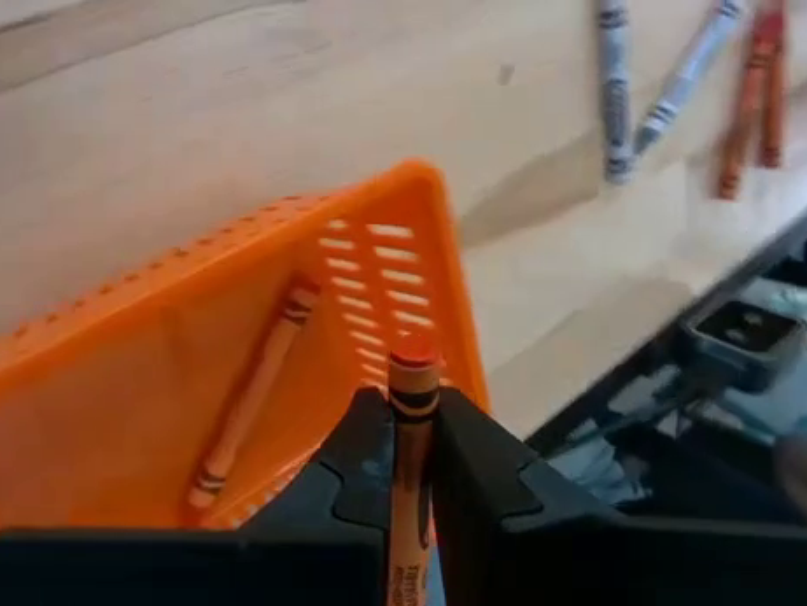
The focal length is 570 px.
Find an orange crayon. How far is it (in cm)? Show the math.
Location: (240, 417)
Endpoints: (197, 509), (308, 280)
Apparent size = √((308 - 197)² + (509 - 280)²) = 254 px
True size ≈ 8.4 cm
Depth = focal length × true size / apparent size = 570 × 8.4 / 254 = 18.9 cm
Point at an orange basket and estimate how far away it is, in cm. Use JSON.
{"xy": [51, 431], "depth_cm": 16.0}
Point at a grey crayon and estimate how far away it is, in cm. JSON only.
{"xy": [666, 112], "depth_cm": 26.4}
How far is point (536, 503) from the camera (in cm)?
6.3
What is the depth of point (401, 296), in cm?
16.4
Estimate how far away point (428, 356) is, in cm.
9.3
